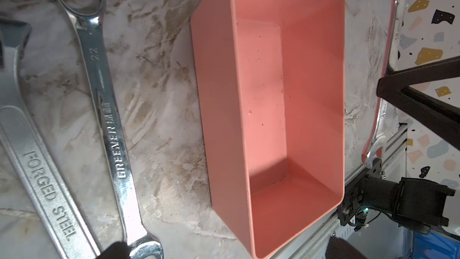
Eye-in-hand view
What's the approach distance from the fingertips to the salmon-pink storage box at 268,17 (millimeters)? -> 218 millimeters
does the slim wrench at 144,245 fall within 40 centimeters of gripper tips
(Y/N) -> Y
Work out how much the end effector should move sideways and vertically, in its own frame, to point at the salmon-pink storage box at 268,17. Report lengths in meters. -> right by 0.048 meters and up by 0.090 meters
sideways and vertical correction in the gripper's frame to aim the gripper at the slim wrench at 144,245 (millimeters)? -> left by 83 millimeters and down by 99 millimeters
